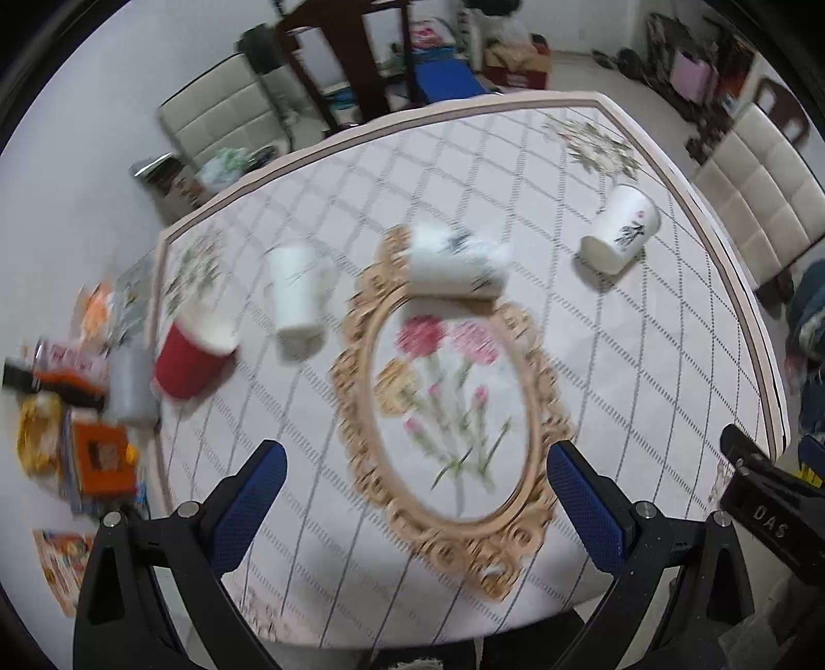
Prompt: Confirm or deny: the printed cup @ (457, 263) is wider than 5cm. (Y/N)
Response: Y.

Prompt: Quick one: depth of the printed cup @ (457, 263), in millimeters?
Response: 270mm from the camera.

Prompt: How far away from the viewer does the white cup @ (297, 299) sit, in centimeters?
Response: Maybe 29.4cm.

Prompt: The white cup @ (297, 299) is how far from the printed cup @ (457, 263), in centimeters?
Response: Around 15.7cm.

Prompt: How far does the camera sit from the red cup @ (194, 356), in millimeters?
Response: About 291mm.

